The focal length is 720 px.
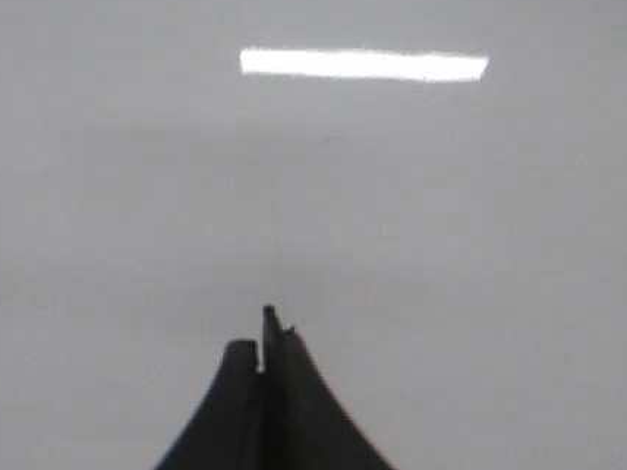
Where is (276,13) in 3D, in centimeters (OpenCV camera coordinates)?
(-1.8, -10.7, 34.4)

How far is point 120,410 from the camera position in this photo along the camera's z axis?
0.378 metres

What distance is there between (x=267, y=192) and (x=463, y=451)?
0.541 ft

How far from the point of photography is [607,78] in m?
0.351

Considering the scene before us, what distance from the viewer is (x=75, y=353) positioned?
0.373 m

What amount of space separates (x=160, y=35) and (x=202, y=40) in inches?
0.83

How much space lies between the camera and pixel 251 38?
0.346 metres

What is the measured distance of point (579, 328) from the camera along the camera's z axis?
371 millimetres

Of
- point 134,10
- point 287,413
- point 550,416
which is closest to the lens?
point 287,413

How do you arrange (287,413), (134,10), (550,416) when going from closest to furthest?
(287,413), (134,10), (550,416)

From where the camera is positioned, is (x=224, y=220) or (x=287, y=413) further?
(x=224, y=220)

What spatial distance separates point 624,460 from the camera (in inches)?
15.05

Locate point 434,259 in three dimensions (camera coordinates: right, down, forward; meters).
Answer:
(0.060, 0.012, 0.366)

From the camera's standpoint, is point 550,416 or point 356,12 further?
point 550,416

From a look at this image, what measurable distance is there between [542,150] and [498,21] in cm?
6.5

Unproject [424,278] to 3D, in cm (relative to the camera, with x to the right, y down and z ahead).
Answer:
(5.5, 2.2, 36.7)

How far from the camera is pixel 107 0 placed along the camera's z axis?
0.343 metres

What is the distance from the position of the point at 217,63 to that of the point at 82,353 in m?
0.165

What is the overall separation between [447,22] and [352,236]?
11.2 centimetres

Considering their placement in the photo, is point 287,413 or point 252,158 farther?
point 252,158

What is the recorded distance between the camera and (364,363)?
37.4 cm

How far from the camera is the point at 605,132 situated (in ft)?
1.166

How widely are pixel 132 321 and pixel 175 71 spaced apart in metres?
0.130
